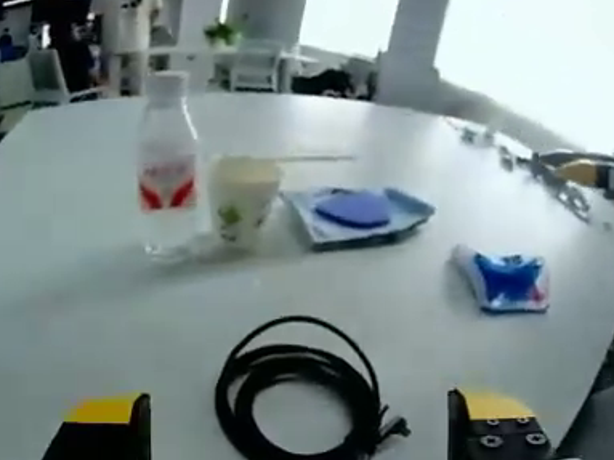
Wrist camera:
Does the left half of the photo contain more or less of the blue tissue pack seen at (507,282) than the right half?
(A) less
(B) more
(A)
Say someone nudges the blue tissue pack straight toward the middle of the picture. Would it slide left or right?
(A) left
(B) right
(A)
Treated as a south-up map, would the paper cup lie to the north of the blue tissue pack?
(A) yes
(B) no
(B)
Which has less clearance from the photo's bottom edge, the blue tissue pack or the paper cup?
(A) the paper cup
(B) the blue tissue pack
(B)
